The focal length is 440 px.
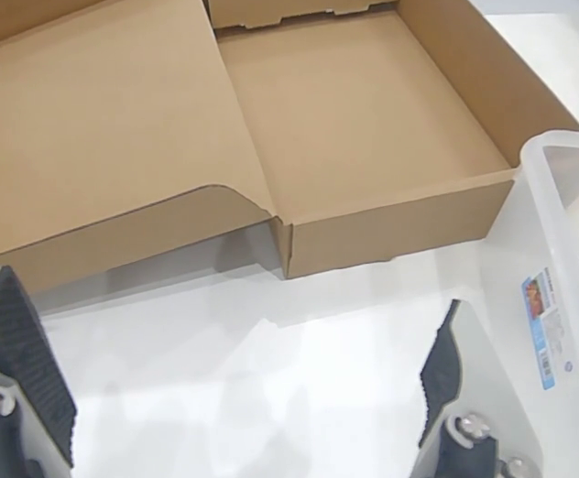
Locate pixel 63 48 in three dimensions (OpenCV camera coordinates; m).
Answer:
(-0.189, -0.163, 0.356)

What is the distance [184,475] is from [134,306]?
0.111m

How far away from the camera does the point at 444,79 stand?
1.398 feet

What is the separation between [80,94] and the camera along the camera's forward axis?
12.63 inches

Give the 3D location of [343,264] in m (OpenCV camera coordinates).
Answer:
(0.035, 0.017, 0.301)

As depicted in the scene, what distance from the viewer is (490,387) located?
99 mm

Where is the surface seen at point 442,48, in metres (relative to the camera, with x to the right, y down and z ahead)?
(0.132, -0.167, 0.425)

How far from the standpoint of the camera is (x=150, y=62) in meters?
0.333

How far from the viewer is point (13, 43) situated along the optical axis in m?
0.367

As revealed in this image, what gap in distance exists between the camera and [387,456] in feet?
0.797

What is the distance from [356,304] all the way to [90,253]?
6.65 inches

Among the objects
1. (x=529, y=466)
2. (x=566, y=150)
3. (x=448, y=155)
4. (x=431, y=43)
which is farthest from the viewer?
(x=431, y=43)

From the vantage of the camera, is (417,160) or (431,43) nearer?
(417,160)

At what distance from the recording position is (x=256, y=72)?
42.0 centimetres

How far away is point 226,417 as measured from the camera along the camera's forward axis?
24.5cm

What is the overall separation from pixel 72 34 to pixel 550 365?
41.7 centimetres

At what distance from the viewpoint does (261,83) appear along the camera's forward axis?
41.2cm

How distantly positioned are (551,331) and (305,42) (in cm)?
34.2

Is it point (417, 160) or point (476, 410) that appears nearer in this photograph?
point (476, 410)

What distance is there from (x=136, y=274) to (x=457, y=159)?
0.261 metres

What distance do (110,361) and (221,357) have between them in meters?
0.070

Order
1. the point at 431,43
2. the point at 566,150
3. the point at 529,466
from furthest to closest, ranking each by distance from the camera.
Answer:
the point at 431,43 > the point at 566,150 > the point at 529,466

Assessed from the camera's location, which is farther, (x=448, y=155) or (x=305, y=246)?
(x=448, y=155)
